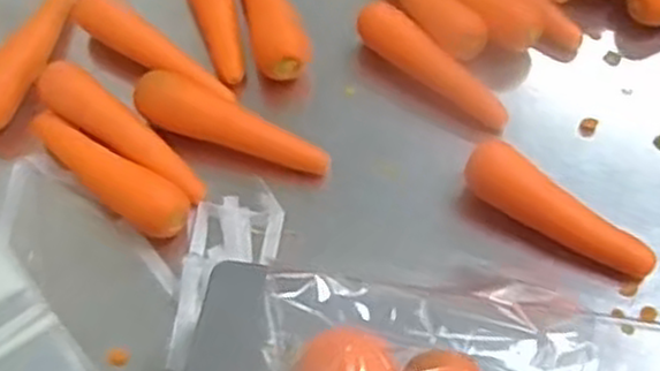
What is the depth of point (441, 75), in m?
0.72
